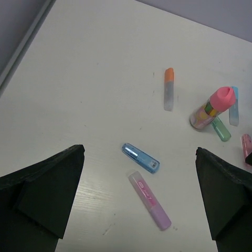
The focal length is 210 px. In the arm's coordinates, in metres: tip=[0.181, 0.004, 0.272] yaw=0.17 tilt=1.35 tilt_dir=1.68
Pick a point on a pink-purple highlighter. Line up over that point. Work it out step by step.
Pink-purple highlighter: pixel (149, 200)
Going straight down, the gripper lands at: (105, 198)
Gap right in the image ≈ 0.082 m
Gap up in the image ≈ -0.004 m
Image right, in the arm's axes = (cos(yaw), sin(yaw)) = (cos(0.17), sin(0.17)) = (0.986, 0.169)
Image up, in the arm's axes = (-sin(yaw), cos(yaw)) = (-0.169, 0.986)
Move = gap right × image right + gap up × image up = 0.082 × (0.986, 0.169) + (-0.004) × (-0.169, 0.986) = (0.082, 0.010) m
Goal = tip + move = (0.181, 0.004) + (0.082, 0.010) = (0.263, 0.014) m
Length of the move = √(0.082² + 0.010²) = 0.083 m
Lined up already (within 0.02 m)? 0.083 ≥ 0.02, so no
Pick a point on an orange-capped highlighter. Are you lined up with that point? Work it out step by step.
Orange-capped highlighter: pixel (168, 89)
Going straight down, the gripper lands at: (105, 198)
Gap right in the image ≈ 0.126 m
Gap up in the image ≈ 0.256 m
Image right, in the arm's axes = (cos(yaw), sin(yaw)) = (cos(0.17), sin(0.17)) = (0.986, 0.169)
Image up, in the arm's axes = (-sin(yaw), cos(yaw)) = (-0.169, 0.986)
Move = gap right × image right + gap up × image up = 0.126 × (0.986, 0.169) + 0.256 × (-0.169, 0.986) = (0.081, 0.274) m
Goal = tip + move = (0.181, 0.004) + (0.081, 0.274) = (0.262, 0.278) m
Length of the move = √(0.081² + 0.274²) = 0.286 m
Lined up (within 0.02 m)? 0.286 ≥ 0.02, so no
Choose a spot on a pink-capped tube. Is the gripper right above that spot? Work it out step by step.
Pink-capped tube: pixel (212, 107)
Going straight down, the gripper lands at: (105, 198)
Gap right in the image ≈ 0.188 m
Gap up in the image ≈ 0.169 m
Image right, in the arm's axes = (cos(yaw), sin(yaw)) = (cos(0.17), sin(0.17)) = (0.986, 0.169)
Image up, in the arm's axes = (-sin(yaw), cos(yaw)) = (-0.169, 0.986)
Move = gap right × image right + gap up × image up = 0.188 × (0.986, 0.169) + 0.169 × (-0.169, 0.986) = (0.157, 0.198) m
Goal = tip + move = (0.181, 0.004) + (0.157, 0.198) = (0.338, 0.202) m
Length of the move = √(0.157² + 0.198²) = 0.253 m
Lined up (within 0.02 m)? 0.253 ≥ 0.02, so no
